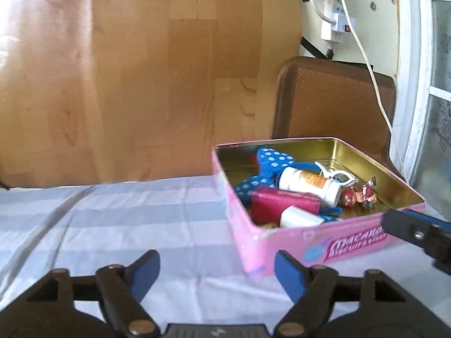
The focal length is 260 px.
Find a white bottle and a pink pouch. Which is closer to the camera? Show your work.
White bottle: at (294, 180), depth ≈ 41.8 cm
Pink pouch: at (270, 201), depth ≈ 35.8 cm
Compare the depths: 35.8 < 41.8
Closer: pink pouch
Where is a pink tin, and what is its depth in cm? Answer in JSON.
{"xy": [356, 235], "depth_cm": 28.6}
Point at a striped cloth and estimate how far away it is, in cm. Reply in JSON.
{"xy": [19, 233], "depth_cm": 35.3}
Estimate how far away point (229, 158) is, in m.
0.521
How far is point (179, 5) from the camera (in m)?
0.361
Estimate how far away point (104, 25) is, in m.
0.353
